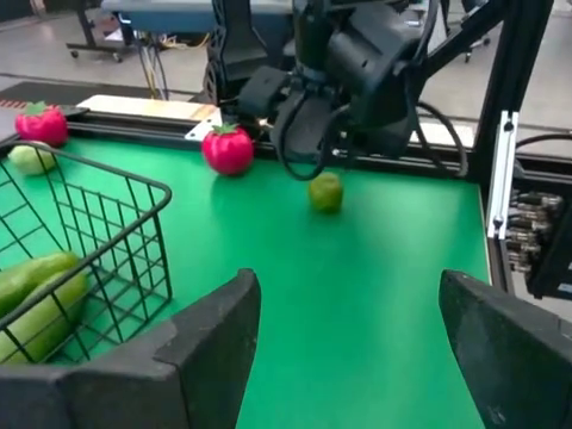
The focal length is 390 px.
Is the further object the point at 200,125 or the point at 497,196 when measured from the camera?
the point at 200,125

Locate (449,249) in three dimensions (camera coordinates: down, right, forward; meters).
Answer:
(0.039, 0.181, 0.413)

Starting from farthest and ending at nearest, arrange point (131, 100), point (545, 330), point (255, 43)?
point (131, 100)
point (255, 43)
point (545, 330)

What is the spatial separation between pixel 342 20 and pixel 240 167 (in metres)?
0.29

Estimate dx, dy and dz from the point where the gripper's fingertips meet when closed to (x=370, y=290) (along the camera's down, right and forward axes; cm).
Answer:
(5.5, 6.4, 26.7)

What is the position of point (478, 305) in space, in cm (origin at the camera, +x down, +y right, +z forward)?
(2.0, 4.3, 8.2)

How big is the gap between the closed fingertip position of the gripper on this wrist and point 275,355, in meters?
0.24

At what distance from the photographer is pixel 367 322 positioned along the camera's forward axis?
0.34 m

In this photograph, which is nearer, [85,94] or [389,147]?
[389,147]

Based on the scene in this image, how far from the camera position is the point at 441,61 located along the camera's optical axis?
0.43m

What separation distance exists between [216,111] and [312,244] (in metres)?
0.39

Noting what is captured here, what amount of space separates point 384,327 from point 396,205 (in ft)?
0.62

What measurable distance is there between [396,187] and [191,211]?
0.27 metres

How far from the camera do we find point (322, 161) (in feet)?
1.17

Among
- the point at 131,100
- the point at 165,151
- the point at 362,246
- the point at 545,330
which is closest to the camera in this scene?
the point at 545,330

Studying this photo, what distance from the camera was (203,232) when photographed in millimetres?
462

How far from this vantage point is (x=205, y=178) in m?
0.56

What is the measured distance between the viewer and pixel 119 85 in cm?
338.2

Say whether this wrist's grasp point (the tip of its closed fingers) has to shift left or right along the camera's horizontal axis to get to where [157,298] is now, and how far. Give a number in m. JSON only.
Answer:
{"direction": "left", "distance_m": 0.143}

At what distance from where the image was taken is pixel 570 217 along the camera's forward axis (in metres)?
0.47

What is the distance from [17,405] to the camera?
3.7 centimetres

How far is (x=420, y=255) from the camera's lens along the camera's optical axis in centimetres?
40.9

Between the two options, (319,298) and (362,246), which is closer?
(319,298)

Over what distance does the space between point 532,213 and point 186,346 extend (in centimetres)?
57.7

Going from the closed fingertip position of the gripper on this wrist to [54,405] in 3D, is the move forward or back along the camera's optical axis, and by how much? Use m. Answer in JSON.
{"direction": "back", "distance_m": 0.071}

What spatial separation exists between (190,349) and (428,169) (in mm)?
515

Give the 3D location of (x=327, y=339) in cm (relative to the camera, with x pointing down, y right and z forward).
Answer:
(10.9, 3.6, 33.4)
